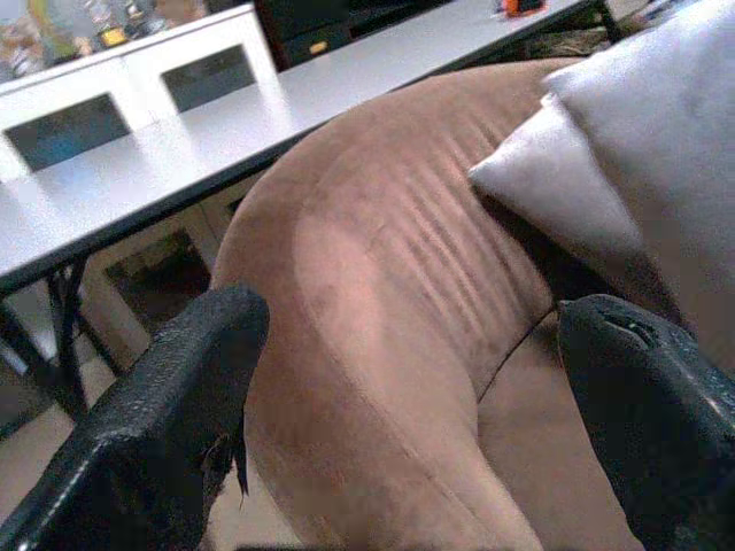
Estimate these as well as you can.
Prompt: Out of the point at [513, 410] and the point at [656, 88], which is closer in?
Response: The point at [656, 88]

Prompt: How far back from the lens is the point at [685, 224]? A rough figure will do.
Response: Approximately 33 cm

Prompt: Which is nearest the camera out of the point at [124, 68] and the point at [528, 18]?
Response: The point at [528, 18]

